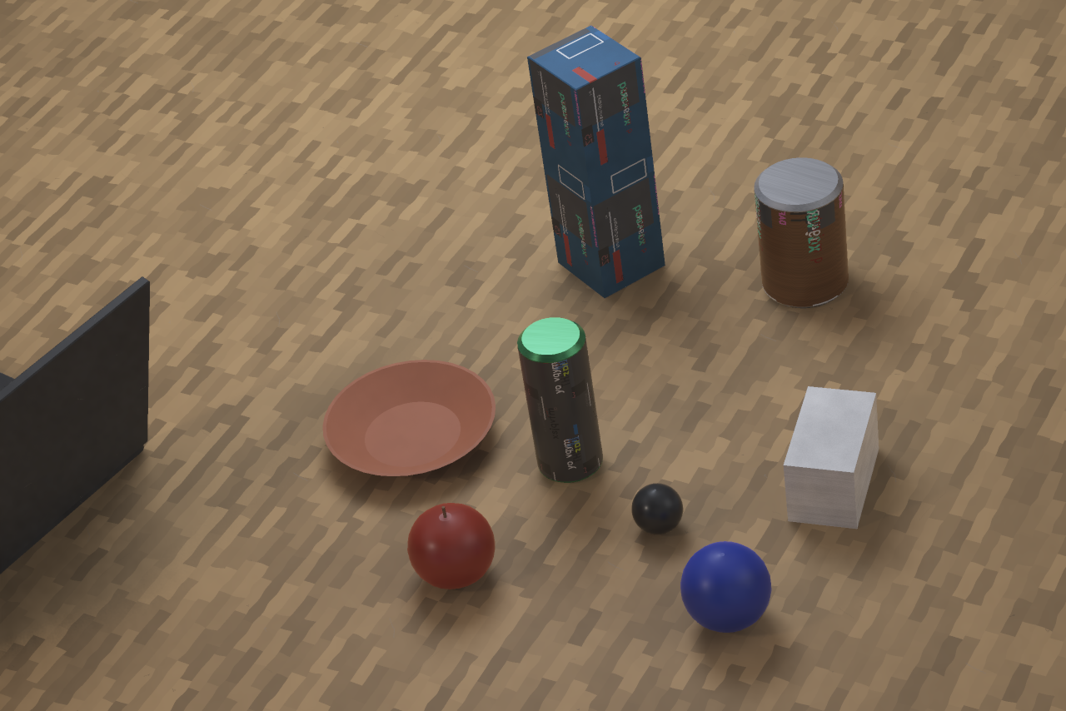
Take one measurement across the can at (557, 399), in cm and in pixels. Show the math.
Actual span ~ 5.2 cm
Opposite edges: (527, 405), (593, 394)
Span in pixels = sqrt((593 - 527)**2 + (405 - 394)**2) = 67 px
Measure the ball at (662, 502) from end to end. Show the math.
Actual span ~ 3.9 cm
Opposite edges: (639, 526), (675, 490)
Span in pixels = sqrt((675 - 639)**2 + (526 - 490)**2) = 51 px
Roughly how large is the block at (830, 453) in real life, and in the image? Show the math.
Actual span ~ 10.8 cm
Opposite edges: (823, 525), (838, 390)
Span in pixels = sqrt((838 - 823)**2 + (525 - 390)**2) = 136 px
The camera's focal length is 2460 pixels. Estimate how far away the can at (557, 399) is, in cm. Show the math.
Distance from the camera = focal length * actual span / span in pixels = 2460 * 5.2 / 67 = 190.9 cm
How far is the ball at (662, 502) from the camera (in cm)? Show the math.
Distance from the camera = focal length * actual span / span in pixels = 2460 * 3.9 / 51 = 188.1 cm
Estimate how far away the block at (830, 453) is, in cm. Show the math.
Distance from the camera = focal length * actual span / span in pixels = 2460 * 10.8 / 136 = 195.4 cm
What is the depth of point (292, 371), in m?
2.113
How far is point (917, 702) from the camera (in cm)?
174.1
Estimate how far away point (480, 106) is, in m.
2.389
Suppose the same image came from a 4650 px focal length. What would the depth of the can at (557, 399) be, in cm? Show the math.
Distance from the camera = focal length * actual span / span in pixels = 4650 * 5.2 / 67 = 360.9 cm
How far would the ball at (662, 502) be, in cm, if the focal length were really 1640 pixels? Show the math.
Distance from the camera = focal length * actual span / span in pixels = 1640 * 3.9 / 51 = 125.4 cm
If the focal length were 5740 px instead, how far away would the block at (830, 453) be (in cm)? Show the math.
Distance from the camera = focal length * actual span / span in pixels = 5740 * 10.8 / 136 = 455.8 cm
